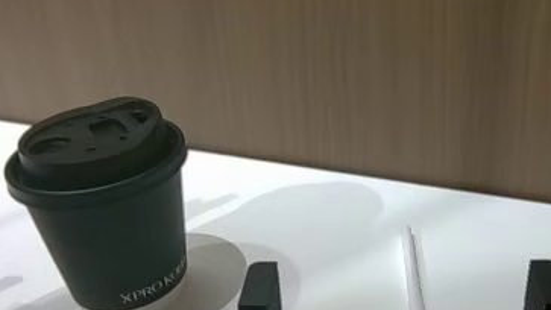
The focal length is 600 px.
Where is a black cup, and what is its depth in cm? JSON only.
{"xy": [94, 170], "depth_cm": 28.3}
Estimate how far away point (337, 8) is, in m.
0.419
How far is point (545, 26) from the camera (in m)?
0.378
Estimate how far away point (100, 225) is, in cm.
29.2
